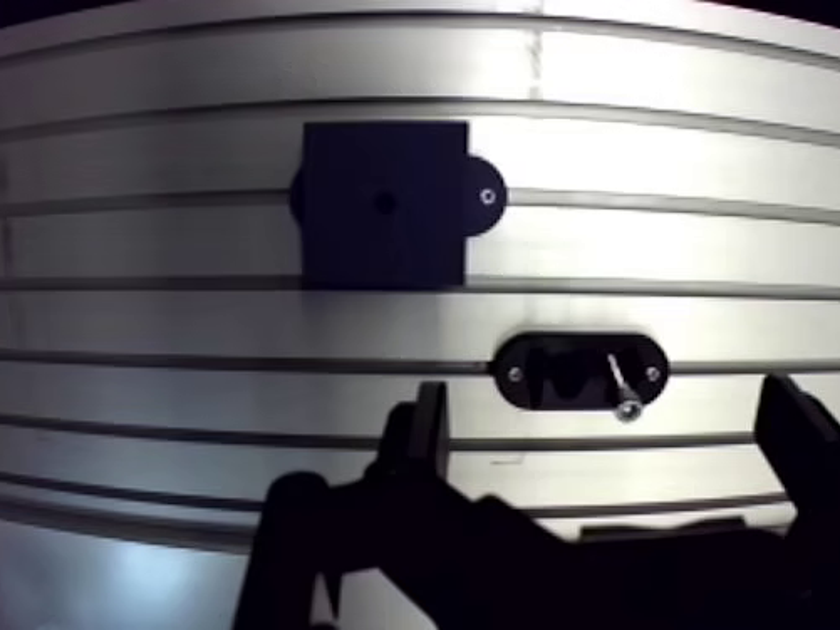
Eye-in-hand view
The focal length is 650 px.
**Estimate the distance from the camera to the block. (in inches)**
11.2

**What width must the gripper clear to close on the block (inches)?**
2.8

